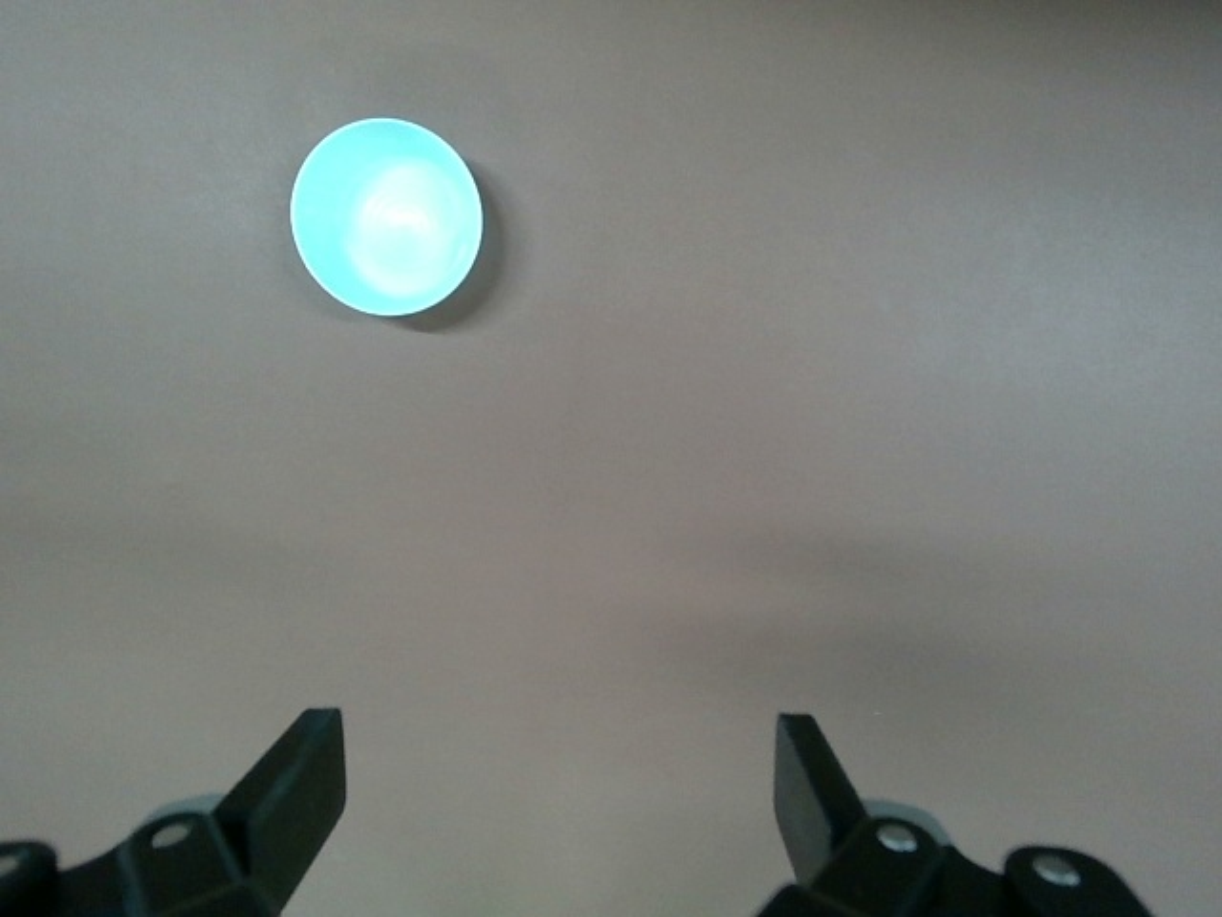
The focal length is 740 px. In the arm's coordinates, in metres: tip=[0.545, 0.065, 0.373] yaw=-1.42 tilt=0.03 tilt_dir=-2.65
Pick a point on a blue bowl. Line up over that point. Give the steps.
Blue bowl: pixel (384, 209)
Going straight down, the gripper lands at: (591, 471)
Offset right in the image ≈ -0.135 m
Offset up in the image ≈ 0.182 m
Image right, in the arm's axes = (cos(yaw), sin(yaw)) = (cos(-1.42), sin(-1.42)) = (0.150, -0.989)
Image up, in the arm's axes = (-sin(yaw), cos(yaw)) = (0.989, 0.150)
Move = offset right × image right + offset up × image up = -0.135 × (0.150, -0.989) + 0.182 × (0.989, 0.150) = (0.160, 0.161) m
Goal = tip + move = (0.545, 0.065) + (0.160, 0.161) = (0.705, 0.226) m
Length of the move = √(0.160² + 0.161²) = 0.227 m
Already lined up (within 0.02 m)? 0.227 ≥ 0.02, so no
